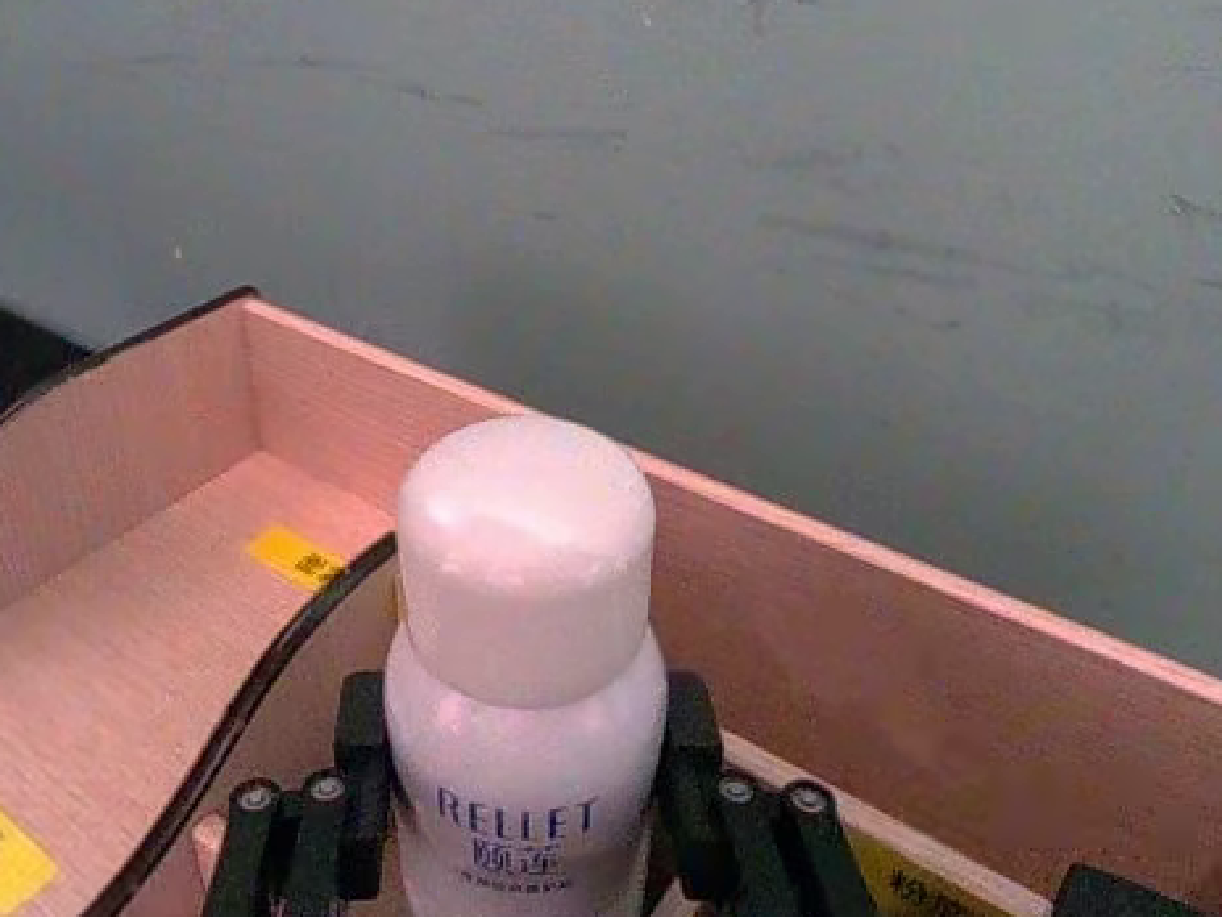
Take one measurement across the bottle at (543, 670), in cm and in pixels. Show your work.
Actual size ≈ 3.9 cm
Edges: (386, 679), (662, 664)
Size in the image = √((662 - 386)² + (679 - 664)²) = 276 px
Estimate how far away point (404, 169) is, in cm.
37.6
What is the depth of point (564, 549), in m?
0.12
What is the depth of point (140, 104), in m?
0.45
